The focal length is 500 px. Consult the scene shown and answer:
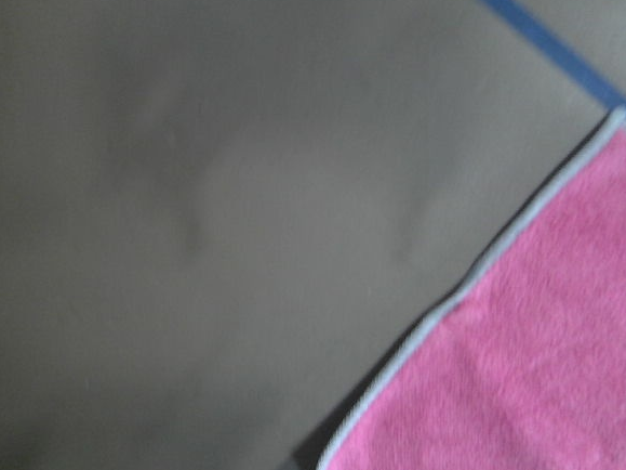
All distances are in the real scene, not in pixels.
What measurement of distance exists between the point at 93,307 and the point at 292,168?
11.5 centimetres

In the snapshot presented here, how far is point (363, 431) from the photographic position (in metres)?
0.245

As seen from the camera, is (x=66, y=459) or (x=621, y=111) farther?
(x=66, y=459)

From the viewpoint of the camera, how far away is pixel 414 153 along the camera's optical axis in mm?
229

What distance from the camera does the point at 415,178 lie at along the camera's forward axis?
231 mm

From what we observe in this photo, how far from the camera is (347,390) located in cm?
24.5

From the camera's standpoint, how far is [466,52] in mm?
223

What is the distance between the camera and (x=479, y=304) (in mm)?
238

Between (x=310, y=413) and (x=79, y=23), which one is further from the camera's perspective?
(x=310, y=413)

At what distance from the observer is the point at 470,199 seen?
23.2cm

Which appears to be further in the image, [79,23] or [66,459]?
[66,459]

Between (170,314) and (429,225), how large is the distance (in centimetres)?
12.9

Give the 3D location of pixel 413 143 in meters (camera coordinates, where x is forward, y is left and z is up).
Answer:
(0.228, -0.046, 0.042)

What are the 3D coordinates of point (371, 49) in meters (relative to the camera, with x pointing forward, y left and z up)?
(0.223, -0.026, 0.082)

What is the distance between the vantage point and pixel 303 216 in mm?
233

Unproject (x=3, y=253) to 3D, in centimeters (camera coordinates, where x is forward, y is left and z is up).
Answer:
(23.4, 14.5, -0.9)

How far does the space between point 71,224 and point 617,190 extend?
0.252m

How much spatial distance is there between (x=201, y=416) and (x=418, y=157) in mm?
162

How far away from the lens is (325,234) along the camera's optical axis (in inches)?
9.21

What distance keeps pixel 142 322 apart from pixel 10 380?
0.236 feet

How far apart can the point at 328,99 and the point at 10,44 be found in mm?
143
